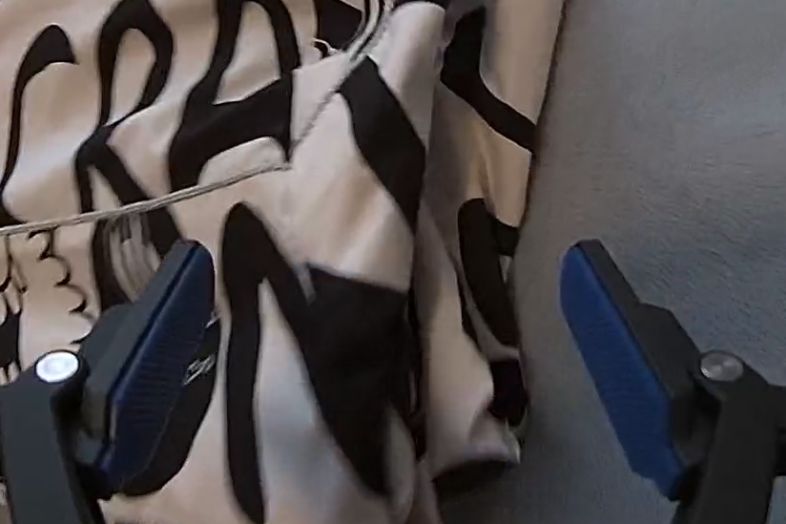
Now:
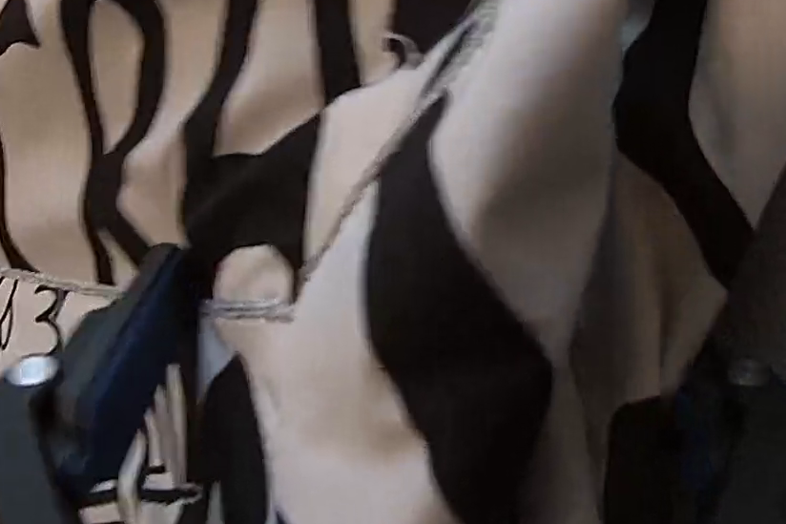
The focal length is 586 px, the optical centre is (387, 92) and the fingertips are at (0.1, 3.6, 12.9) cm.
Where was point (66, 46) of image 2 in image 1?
[97, 61]
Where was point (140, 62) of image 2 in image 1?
[151, 66]
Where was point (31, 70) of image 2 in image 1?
[65, 79]
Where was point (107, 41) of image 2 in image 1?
[131, 55]
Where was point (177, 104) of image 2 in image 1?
[180, 85]
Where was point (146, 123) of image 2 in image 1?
[151, 100]
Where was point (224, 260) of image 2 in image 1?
[228, 151]
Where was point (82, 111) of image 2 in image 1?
[98, 103]
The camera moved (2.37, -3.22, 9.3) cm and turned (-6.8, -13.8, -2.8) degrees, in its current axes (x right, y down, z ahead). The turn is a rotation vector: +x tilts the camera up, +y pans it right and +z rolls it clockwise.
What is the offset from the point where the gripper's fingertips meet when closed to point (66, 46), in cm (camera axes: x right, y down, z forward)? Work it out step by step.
In image 1: (97, 61)
Lens distortion: large, but it has little effect on this depth
With the camera's turn undone = (97, 61) rotated by (6.8, 13.8, 2.8) degrees = (257, -14)
Disparity in x = 257 − 66 = 191 px
Pixels from centre = 257 − 387 = -130 px
Depth = (focal length × move right − pixels from centre × move ahead) / disparity = (586 × 2.37 − (-130) × 9.3) / 191 = (1388.82 − (-1209)) / 191 = 2597.82 / 191 = 13.6 cm
Right of the camera ≈ -8.4 cm
Down from the camera ≈ -1.2 cm
Offset = (right, down, depth) − fingertips = (-8.4, -1.2, 13.6) − (0.1, 3.6, 12.9) = (-8.5, -4.8, 0.7) cm
Between the fingers? no
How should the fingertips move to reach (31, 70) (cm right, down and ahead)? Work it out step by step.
In image 1: (65, 79)
Lens distortion: large, but it has little effect on this depth
With the camera's turn undone = (65, 79) rotated by (6.8, 13.8, 2.8) degrees = (230, 2)
Disparity in x = 230 − 31 = 199 px
Pixels from centre = 230 − 387 = -157 px
Depth = (focal length × move right − pixels from centre × move ahead) / disparity = (586 × 2.37 − (-157) × 9.3) / 199 = (1388.82 − (-1460.1)) / 199 = 2848.92 / 199 = 14.3 cm
Right of the camera ≈ -10.0 cm
Down from the camera ≈ -0.6 cm
Offset = (right, down, depth) − fingertips = (-10.0, -0.6, 14.3) − (0.1, 3.6, 12.9) = (-10.1, -4.2, 1.4) cm
Between the fingers? no
